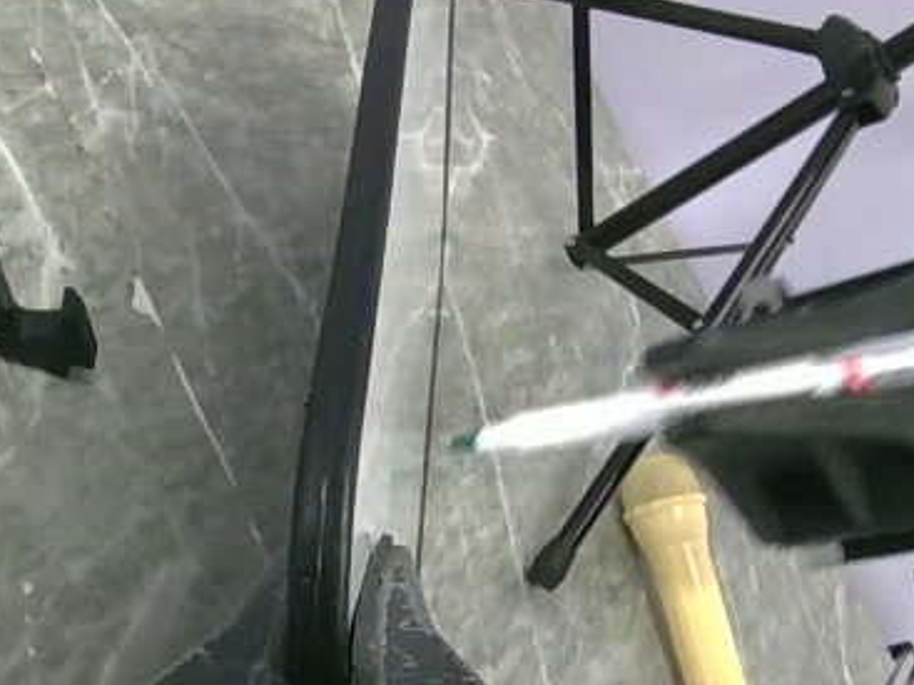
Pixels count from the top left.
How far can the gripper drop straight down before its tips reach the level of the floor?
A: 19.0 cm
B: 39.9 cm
A
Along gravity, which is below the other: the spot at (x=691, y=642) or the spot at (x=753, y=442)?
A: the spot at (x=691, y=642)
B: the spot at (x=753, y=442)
A
